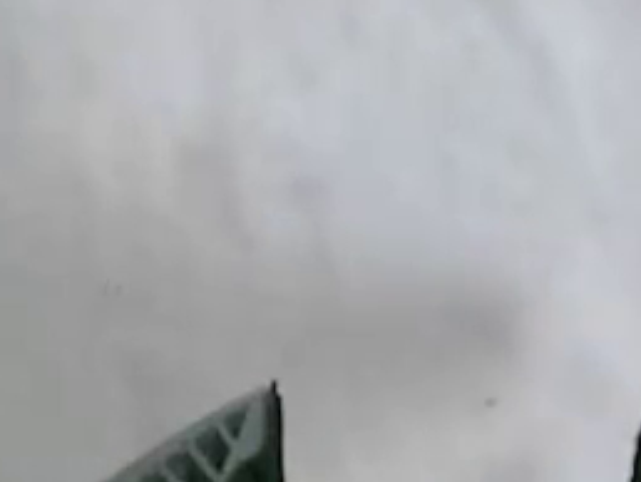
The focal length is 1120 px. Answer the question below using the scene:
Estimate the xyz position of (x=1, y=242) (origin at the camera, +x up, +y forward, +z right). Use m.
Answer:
(0.000, 0.153, -0.043)

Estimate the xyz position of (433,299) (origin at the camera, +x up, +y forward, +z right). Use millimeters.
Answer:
(-7, 142, 14)

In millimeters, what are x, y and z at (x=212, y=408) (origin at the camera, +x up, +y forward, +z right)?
(-22, 151, -14)

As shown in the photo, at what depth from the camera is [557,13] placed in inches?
5.29

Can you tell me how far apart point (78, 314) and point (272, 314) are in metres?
0.03

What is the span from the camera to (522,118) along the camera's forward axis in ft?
0.45

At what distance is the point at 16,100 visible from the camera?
0.490 feet

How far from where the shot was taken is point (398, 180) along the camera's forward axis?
141mm

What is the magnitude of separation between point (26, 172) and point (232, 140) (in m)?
0.03

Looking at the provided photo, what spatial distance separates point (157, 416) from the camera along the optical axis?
0.500 ft

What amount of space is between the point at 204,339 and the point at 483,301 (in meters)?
0.04

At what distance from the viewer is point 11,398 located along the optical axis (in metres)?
0.16

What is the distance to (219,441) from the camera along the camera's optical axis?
114 millimetres

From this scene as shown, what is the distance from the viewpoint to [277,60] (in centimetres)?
14.2

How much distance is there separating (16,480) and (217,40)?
0.07 m

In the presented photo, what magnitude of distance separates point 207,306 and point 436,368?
3.1 cm

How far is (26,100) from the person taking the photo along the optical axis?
0.490 feet
